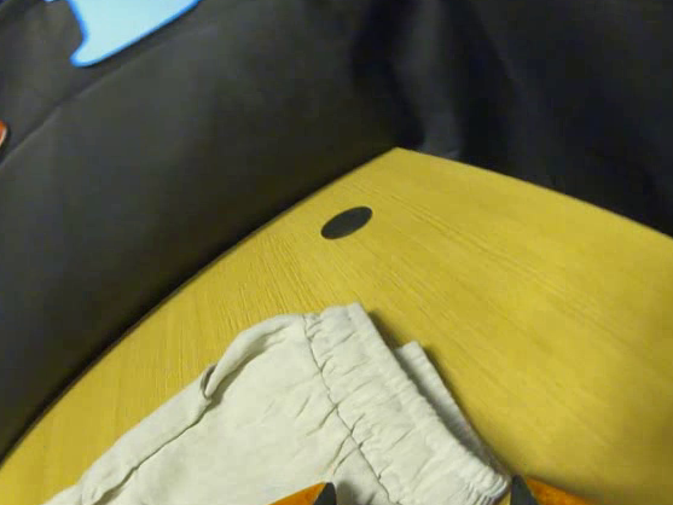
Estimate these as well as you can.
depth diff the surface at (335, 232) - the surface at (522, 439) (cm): 27
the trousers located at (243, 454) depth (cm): 19
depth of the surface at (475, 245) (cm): 29
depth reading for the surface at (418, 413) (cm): 16
